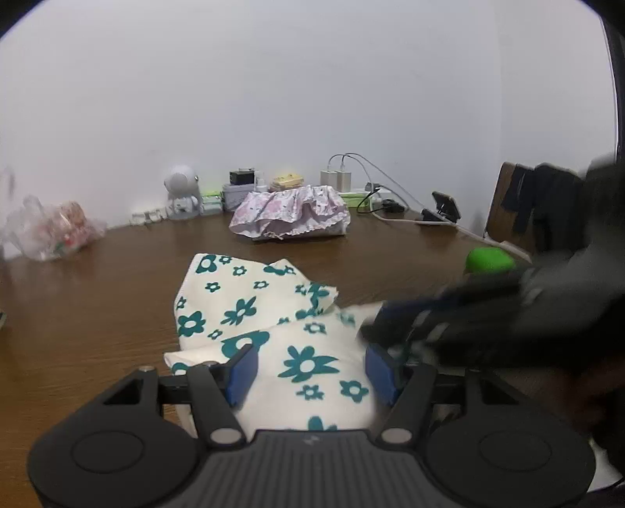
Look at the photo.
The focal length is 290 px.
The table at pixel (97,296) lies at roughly 12.5 inches from the camera.
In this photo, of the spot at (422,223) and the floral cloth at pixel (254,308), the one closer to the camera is the floral cloth at pixel (254,308).
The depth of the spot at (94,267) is 15.9 inches.
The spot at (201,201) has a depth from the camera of 26.6 inches.
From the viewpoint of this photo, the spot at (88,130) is 19.9 inches away.
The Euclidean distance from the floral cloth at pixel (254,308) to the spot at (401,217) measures 20.1 inches.
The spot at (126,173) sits 23.9 inches from the camera.
